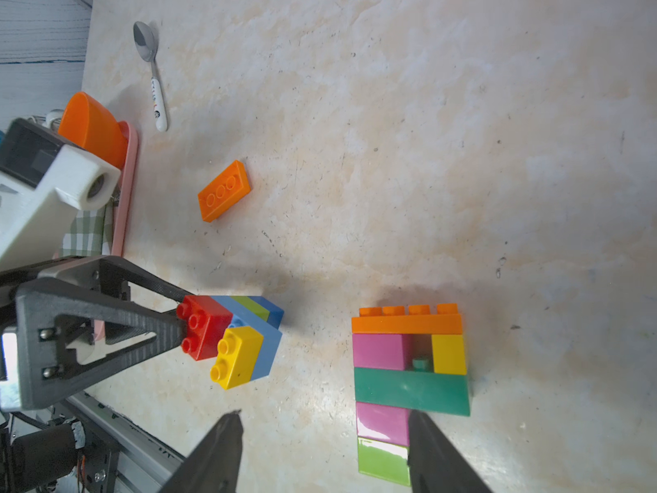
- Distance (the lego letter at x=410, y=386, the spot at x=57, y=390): 0.196 m
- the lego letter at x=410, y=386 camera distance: 0.147 m
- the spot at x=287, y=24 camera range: 0.277 m
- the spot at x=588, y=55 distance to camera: 0.155 m
